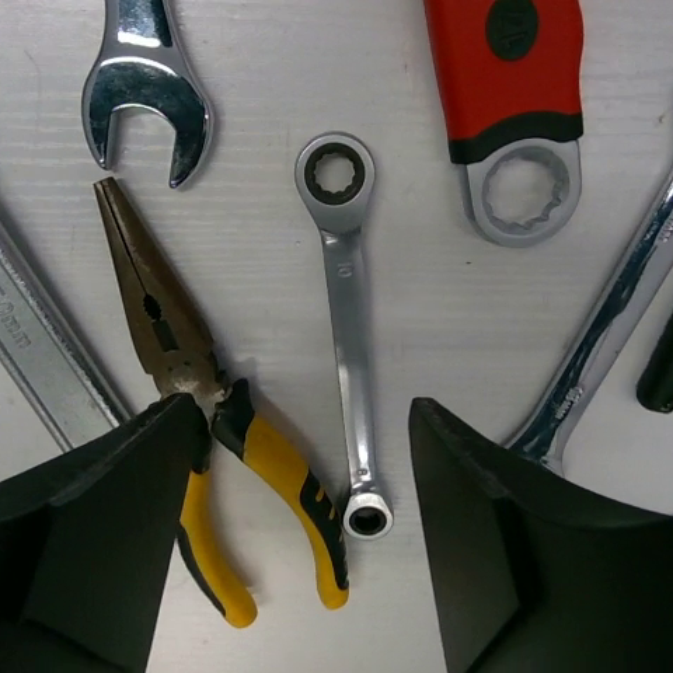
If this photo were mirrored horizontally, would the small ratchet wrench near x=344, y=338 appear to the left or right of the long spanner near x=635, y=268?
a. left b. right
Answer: b. right
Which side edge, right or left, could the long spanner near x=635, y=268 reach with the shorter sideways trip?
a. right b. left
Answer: a. right
